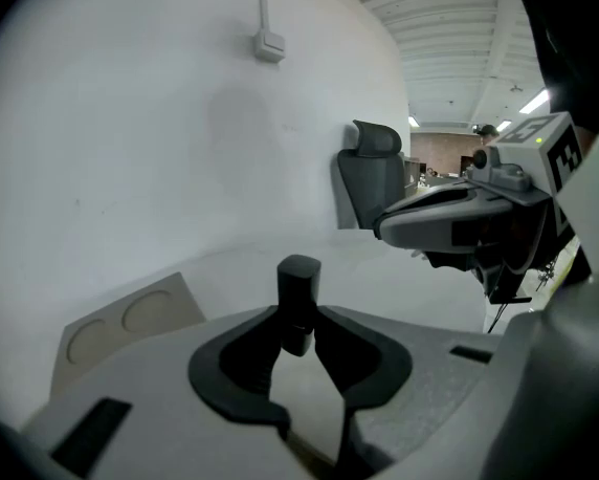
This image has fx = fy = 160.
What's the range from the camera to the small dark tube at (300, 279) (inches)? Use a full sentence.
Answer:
From the lens, the small dark tube at (300, 279) is about 3.5 in away.
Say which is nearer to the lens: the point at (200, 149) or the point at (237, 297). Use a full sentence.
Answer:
Between the point at (200, 149) and the point at (237, 297), the lens is nearest to the point at (237, 297).
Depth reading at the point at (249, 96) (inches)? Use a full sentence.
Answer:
The estimated depth of the point at (249, 96) from the camera is 12.4 in.
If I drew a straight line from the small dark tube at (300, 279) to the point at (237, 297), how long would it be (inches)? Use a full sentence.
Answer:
Between the small dark tube at (300, 279) and the point at (237, 297), the distance is 7.9 in.
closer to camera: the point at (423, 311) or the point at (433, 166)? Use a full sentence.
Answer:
Weighing the point at (423, 311) against the point at (433, 166) for camera distance, the nearer is the point at (423, 311).
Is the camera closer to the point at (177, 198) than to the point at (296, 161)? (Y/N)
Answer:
Y
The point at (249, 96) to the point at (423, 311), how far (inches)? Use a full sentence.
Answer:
distance from the point at (249, 96) to the point at (423, 311) is roughly 23.6 in
